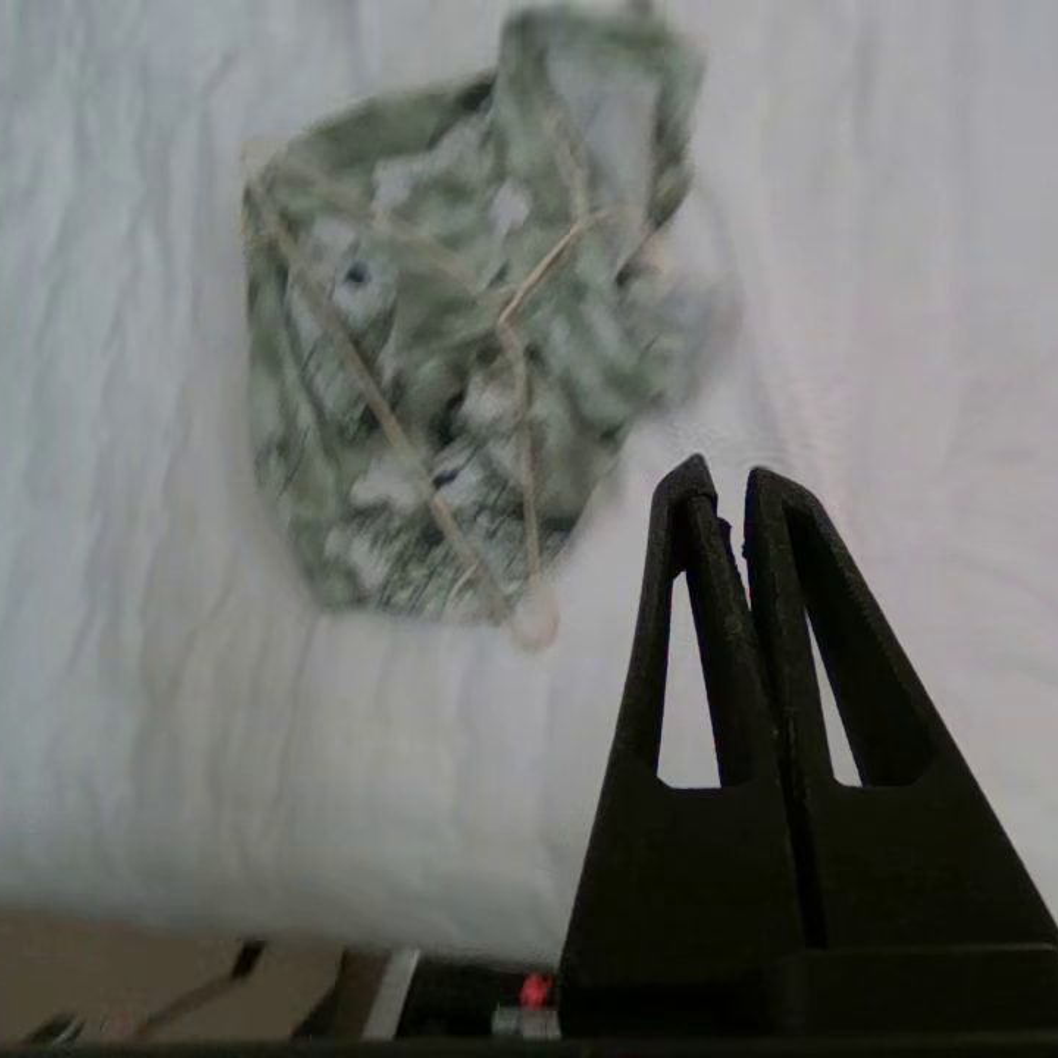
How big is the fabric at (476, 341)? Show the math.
Physical size ~ 38.3 cm
Edge pixels: (469, 80), (485, 617)
Apparent size = sqrt((485 - 469)**2 + (617 - 80)**2) = 537 px
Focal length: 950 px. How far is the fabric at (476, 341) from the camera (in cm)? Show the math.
Distance = focal length * physical size / apparent size = 950 * 38.3 / 537 = 67.8 cm
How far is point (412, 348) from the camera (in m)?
0.620
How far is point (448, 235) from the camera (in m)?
0.639
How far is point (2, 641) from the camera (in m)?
0.724
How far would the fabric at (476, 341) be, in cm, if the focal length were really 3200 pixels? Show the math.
Distance = focal length * physical size / apparent size = 3200 * 38.3 / 537 = 228.2 cm
